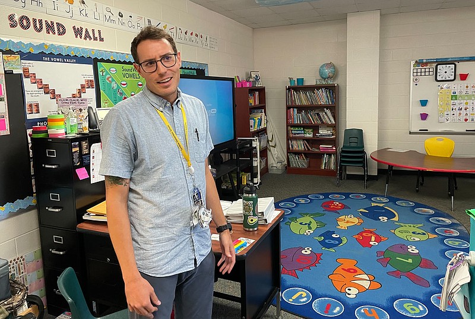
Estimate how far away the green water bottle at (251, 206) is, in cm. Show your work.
Endpoints: (249, 181), (250, 231)
Actual span ≈ 27.9 cm
Span in pixels = √((250 - 249)² + (231 - 181)²) = 50 px
Focal length ≈ 390 px
Depth = focal length × actual span / span in pixels = 390 × 27.9 / 50 = 217.6 cm
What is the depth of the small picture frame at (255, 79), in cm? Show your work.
Endpoints: (255, 70), (255, 86)
Actual span ≈ 27.2 cm
Span in pixels = 86 - 70 = 16 px
Depth = focal length × actual span / span in pixels = 390 × 27.2 / 16 = 663.0 cm
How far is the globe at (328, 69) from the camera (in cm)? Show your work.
Endpoints: (318, 70), (336, 70)
Actual span ≈ 30.2 cm
Span in pixels = 336 - 318 = 18 px
Depth = focal length × actual span / span in pixels = 390 × 30.2 / 18 = 654.3 cm
